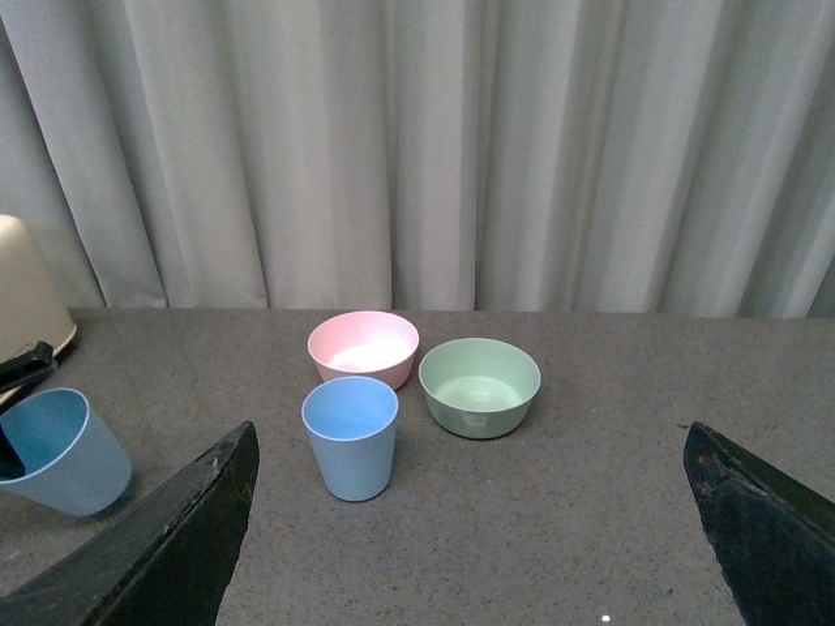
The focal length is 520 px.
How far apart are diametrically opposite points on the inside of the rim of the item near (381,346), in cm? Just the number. 12
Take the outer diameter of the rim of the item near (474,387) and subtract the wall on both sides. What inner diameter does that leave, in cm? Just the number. 11
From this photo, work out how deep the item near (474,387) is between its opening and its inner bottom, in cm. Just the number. 4
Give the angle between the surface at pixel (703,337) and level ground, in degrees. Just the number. 0
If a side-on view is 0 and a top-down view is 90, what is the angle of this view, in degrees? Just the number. 29
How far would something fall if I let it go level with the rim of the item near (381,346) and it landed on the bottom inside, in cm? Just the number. 4
